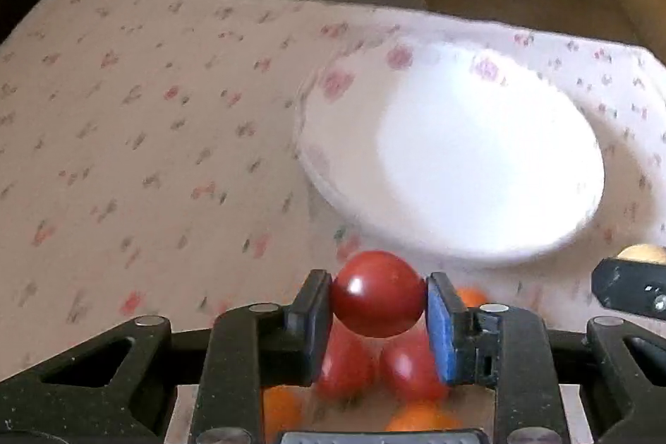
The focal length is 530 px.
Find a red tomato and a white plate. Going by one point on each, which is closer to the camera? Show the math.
Red tomato: pixel (377, 296), depth ≈ 14.2 cm
White plate: pixel (452, 152), depth ≈ 32.9 cm
Comparison: 14.2 < 32.9
Closer: red tomato
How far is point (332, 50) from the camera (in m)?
0.39
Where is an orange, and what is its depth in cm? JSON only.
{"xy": [279, 401], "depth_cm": 18.6}
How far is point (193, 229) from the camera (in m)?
0.26
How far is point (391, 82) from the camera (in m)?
0.35
